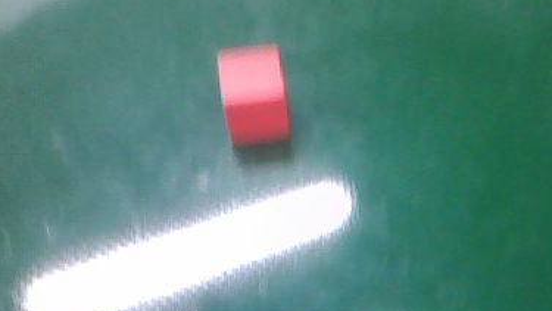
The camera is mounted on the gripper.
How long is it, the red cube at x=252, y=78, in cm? I'd say 5.3 centimetres.
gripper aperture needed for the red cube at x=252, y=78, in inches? About 1.4 inches, judging by the image.
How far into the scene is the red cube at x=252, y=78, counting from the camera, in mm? Somewhere near 404 millimetres.
